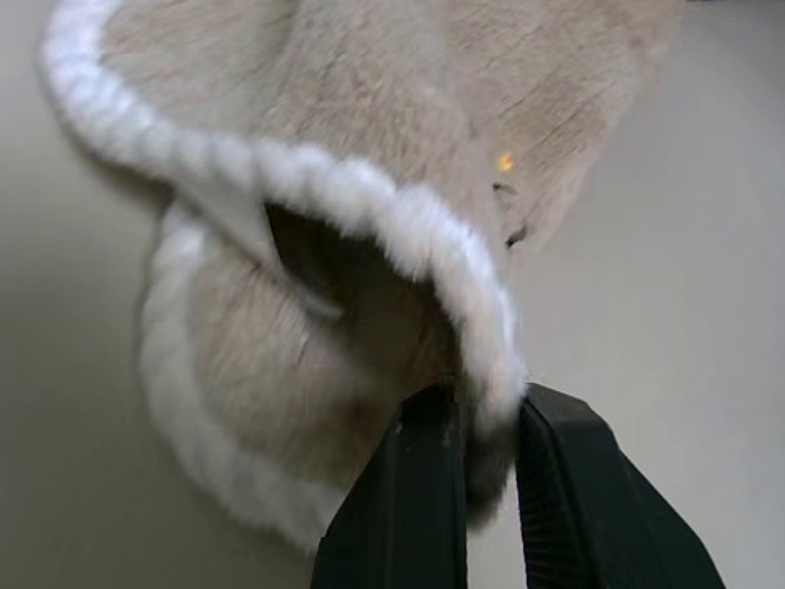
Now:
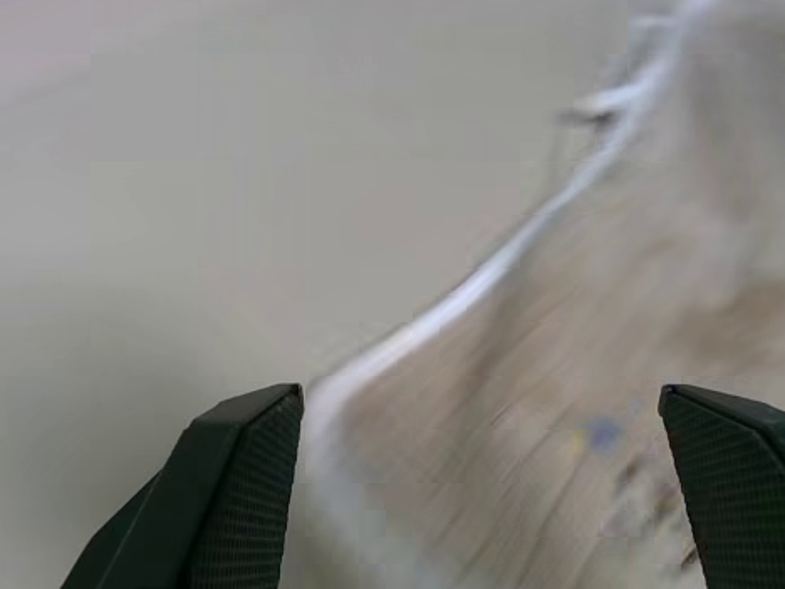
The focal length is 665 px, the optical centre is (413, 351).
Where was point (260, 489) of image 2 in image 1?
on the gripper
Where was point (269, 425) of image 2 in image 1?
on the gripper
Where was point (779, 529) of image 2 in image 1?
on the gripper
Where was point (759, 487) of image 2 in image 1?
on the gripper
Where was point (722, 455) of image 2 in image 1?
on the gripper
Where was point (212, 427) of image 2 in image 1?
on the gripper
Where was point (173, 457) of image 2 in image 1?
on the gripper
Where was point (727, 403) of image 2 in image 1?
on the gripper
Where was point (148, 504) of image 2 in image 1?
on the gripper
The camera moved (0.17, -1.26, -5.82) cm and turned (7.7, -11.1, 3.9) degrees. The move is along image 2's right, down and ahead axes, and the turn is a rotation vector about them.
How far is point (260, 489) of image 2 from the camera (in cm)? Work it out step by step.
In image 1: it moves with the camera, so can't triangulate
Estimated depth: about 8.1 cm
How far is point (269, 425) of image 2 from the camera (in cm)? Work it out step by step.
In image 1: it moves with the camera, so can't triangulate
Estimated depth: about 8.5 cm
